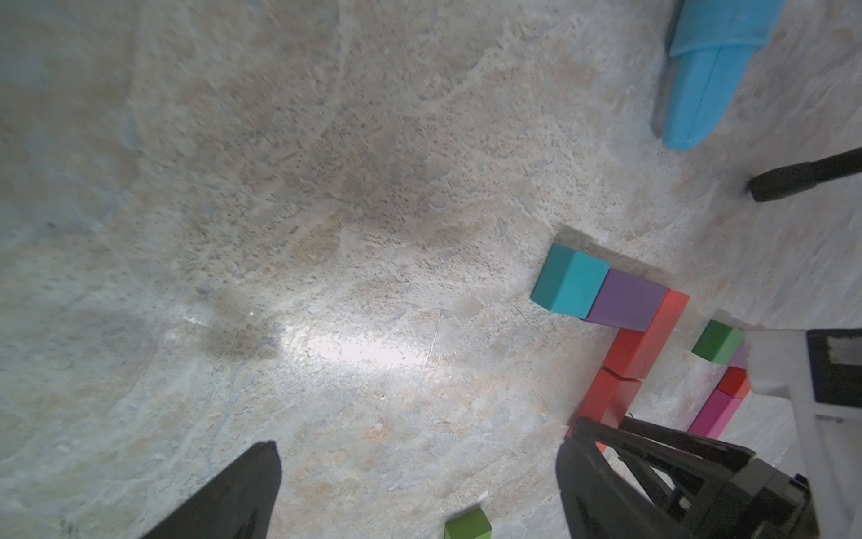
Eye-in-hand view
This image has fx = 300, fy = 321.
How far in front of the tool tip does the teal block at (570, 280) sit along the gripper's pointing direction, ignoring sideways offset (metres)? Looks like 0.07 metres.
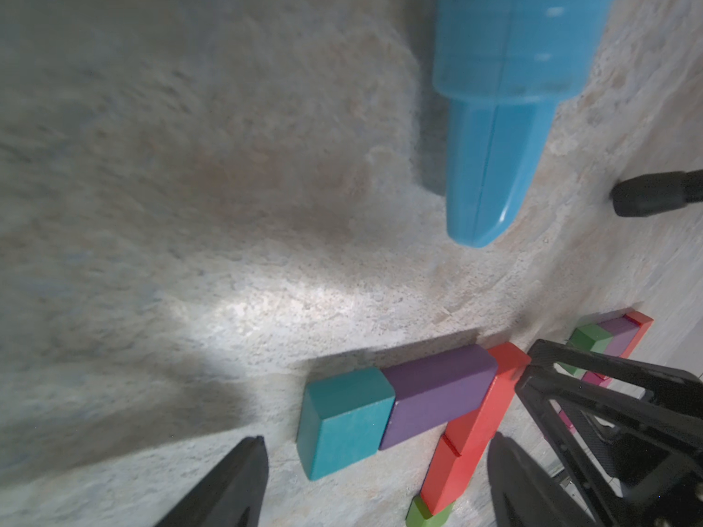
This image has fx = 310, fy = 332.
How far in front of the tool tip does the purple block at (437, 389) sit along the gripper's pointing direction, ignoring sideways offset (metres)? Looks like 0.03 metres.
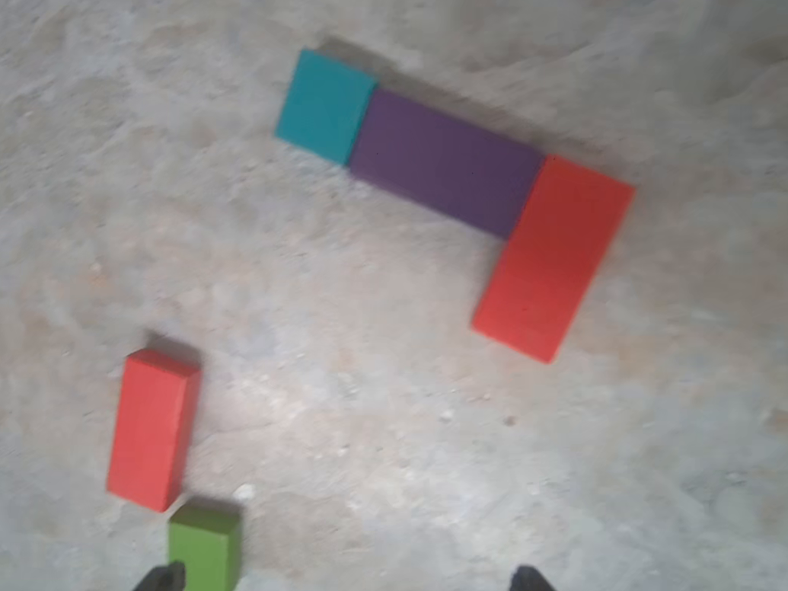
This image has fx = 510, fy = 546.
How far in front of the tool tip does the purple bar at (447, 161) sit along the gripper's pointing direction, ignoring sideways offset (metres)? Looks like 0.11 metres.
